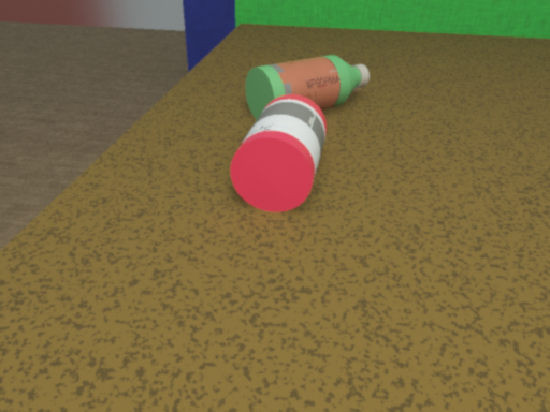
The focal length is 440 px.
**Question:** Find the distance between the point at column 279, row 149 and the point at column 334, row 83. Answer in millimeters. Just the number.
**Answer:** 234

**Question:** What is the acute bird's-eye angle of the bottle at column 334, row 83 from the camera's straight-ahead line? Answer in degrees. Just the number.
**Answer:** 55

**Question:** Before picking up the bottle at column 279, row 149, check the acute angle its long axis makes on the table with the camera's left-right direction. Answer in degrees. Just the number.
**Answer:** 78

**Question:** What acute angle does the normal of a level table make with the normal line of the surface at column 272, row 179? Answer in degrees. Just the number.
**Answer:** 90

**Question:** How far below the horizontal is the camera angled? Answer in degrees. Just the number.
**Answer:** 33

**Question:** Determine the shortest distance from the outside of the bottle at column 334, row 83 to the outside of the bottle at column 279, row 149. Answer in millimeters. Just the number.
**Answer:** 26

